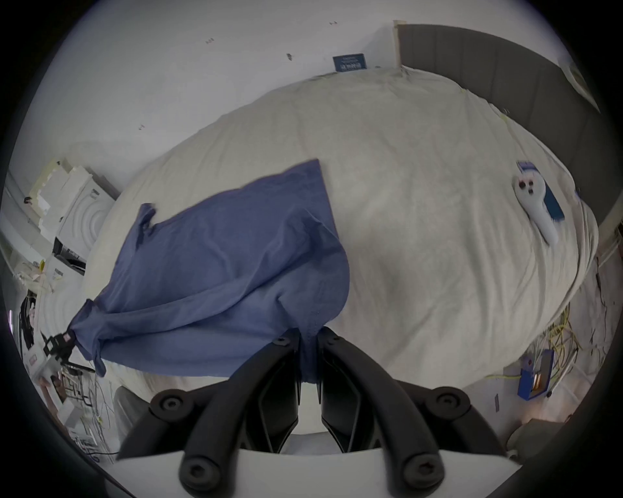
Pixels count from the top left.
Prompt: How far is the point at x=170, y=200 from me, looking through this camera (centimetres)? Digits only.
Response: 39.9

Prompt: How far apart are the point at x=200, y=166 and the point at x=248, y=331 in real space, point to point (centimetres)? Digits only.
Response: 48.8

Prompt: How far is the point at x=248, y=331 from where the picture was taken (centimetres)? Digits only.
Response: 19.3

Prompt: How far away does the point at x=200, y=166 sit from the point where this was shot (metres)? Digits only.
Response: 0.440

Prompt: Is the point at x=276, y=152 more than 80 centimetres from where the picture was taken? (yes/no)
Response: no

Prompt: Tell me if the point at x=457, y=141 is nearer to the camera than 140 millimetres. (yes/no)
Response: no

